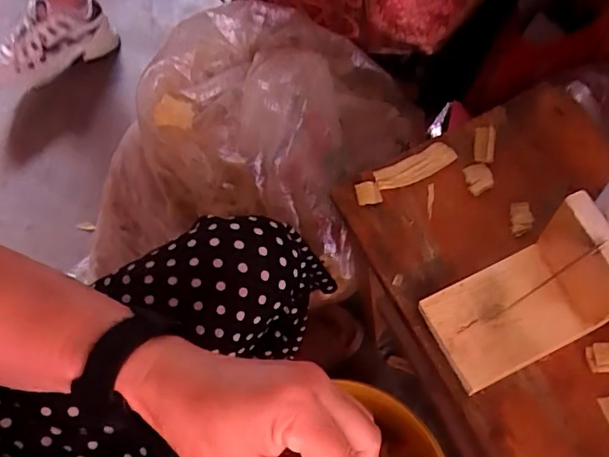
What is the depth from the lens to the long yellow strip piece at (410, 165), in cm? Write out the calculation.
Edge pixels: (377, 185), (453, 149)
Real size parallel to the image plane ~ 7.3 cm
Size in pixels = sqrt((453 - 377)**2 + (185 - 149)**2) = 84 px
Focal length ~ 520 px
Distance from the camera = focal length * real size / size in pixels = 520 * 7.3 / 84 = 45.2 cm
